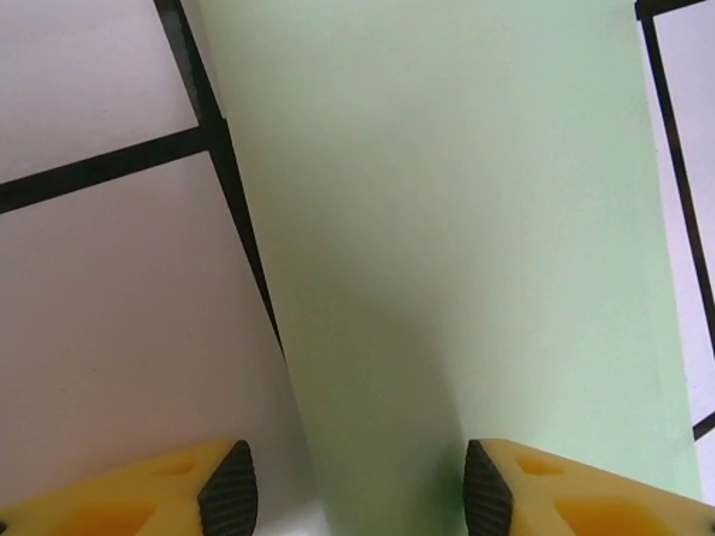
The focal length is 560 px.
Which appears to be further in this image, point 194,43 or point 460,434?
point 460,434

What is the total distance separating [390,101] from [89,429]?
0.073 metres

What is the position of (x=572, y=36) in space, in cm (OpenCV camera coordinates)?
(4.5, -4.8, 11.6)

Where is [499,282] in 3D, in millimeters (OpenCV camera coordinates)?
(28, 3, 111)

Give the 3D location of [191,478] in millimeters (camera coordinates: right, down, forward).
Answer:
(-22, 28, 75)

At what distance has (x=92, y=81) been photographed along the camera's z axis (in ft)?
0.267

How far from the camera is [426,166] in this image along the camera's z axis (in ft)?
0.337

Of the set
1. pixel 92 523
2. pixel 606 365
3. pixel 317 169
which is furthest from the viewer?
pixel 606 365

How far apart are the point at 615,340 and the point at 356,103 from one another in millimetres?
78

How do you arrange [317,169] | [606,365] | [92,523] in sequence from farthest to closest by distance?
[606,365] → [317,169] → [92,523]

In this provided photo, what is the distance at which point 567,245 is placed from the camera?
117 mm

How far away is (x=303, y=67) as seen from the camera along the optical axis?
9.3cm

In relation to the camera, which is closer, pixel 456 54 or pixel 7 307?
pixel 7 307

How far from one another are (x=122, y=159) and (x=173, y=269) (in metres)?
0.018

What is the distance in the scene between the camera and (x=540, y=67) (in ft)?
0.370

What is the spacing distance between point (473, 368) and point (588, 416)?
0.111 ft

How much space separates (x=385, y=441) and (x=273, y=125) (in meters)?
0.059

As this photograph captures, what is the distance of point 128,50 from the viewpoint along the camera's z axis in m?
0.083

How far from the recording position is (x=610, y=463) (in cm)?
12.7

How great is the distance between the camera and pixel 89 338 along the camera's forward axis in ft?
0.274

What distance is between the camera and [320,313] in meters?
0.096
